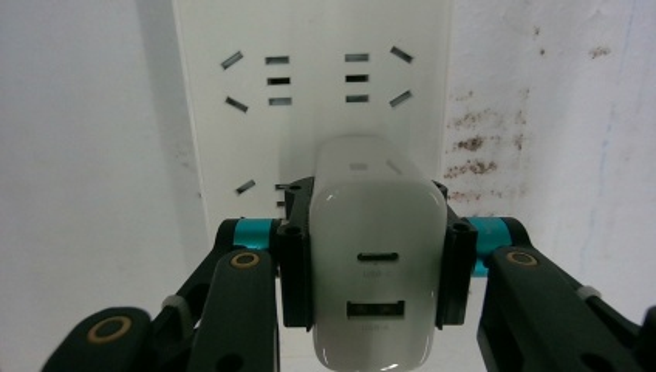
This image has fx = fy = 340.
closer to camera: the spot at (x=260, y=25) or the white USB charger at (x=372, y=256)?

The white USB charger at (x=372, y=256) is closer.

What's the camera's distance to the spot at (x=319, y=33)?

Roughly 0.104 m from the viewpoint.

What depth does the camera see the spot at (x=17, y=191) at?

Approximately 0.147 m.

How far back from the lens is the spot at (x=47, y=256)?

I'd estimate 0.156 m.

